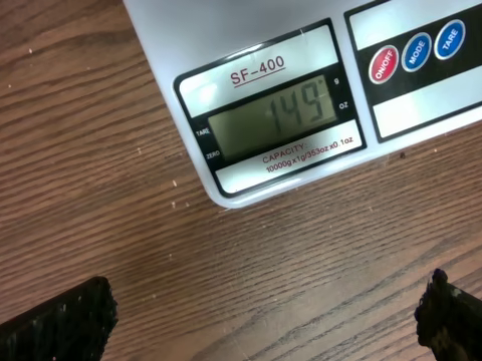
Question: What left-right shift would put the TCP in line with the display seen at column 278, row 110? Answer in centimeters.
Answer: Right by 0.2 centimeters.

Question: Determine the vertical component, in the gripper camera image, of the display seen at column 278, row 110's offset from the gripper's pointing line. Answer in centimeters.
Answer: Up by 3.9 centimeters.

